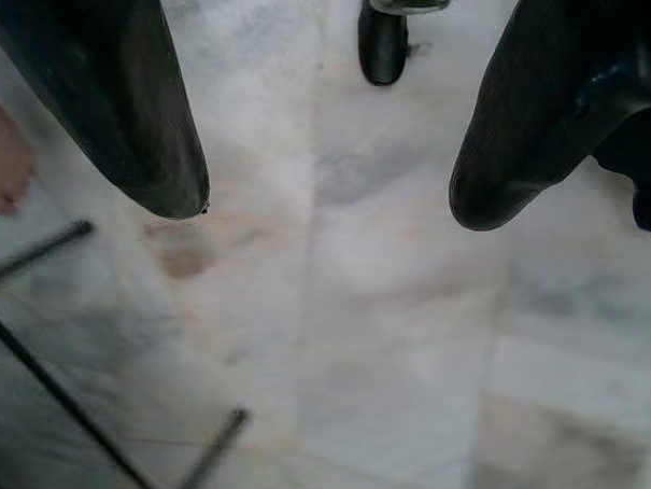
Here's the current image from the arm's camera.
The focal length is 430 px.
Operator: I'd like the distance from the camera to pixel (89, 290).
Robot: 77.3 centimeters
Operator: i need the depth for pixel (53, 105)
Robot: 6.1 centimeters
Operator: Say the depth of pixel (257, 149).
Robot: 64.7 centimeters
